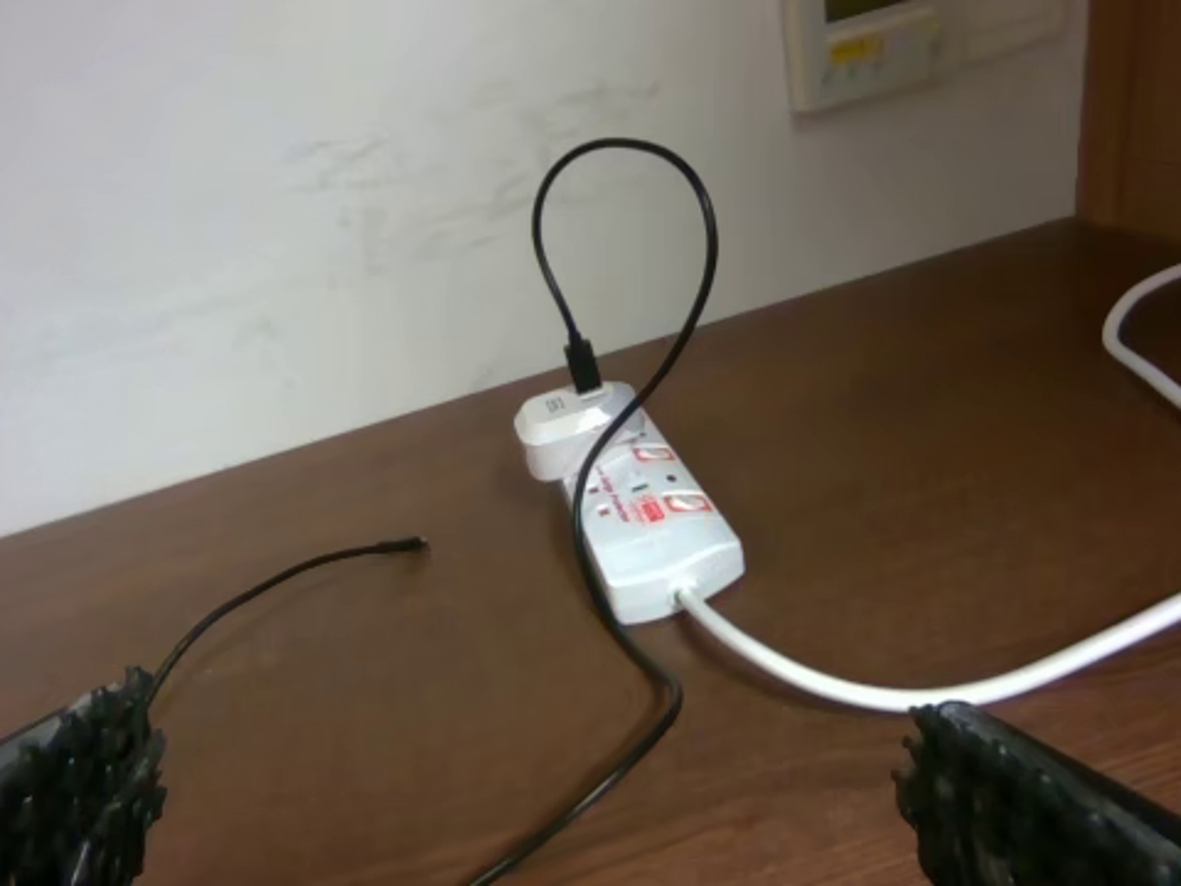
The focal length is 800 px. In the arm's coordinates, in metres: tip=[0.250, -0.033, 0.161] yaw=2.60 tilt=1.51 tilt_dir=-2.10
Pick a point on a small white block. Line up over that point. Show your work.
Small white block: pixel (559, 427)
Going straight down, the gripper lands: below the image
Gap right in the image ~ -0.020 m
Gap up in the image ~ 0.315 m
Image right, in the arm's axes = (cos(yaw), sin(yaw)) = (cos(2.60), sin(2.60)) = (-0.857, 0.516)
Image up, in the arm's axes = (-sin(yaw), cos(yaw)) = (-0.516, -0.857)
Move = gap right * image right + gap up * image up = -0.020 * (-0.857, 0.516) + 0.315 * (-0.516, -0.857) = (-0.145, -0.280) m
Goal = tip + move = (0.250, -0.033) + (-0.145, -0.280) = (0.105, -0.313) m
Length of the move = sqrt((-0.145)**2 + (-0.280)**2) = 0.315 m
Lined up before moving (within 0.02 m)? 0.315 >= 0.02, so no
